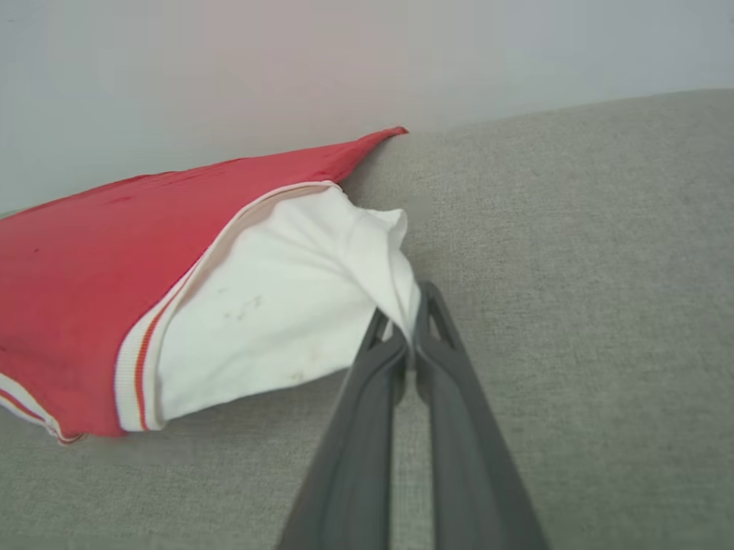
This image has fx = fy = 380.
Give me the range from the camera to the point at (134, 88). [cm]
Maybe 54.8 cm.
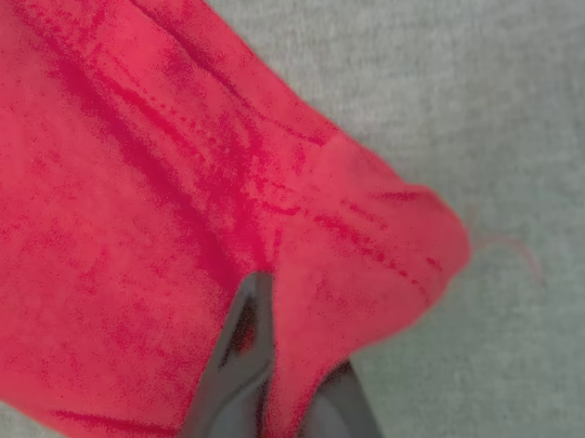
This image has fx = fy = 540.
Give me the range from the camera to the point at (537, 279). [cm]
Maybe 13.7 cm.
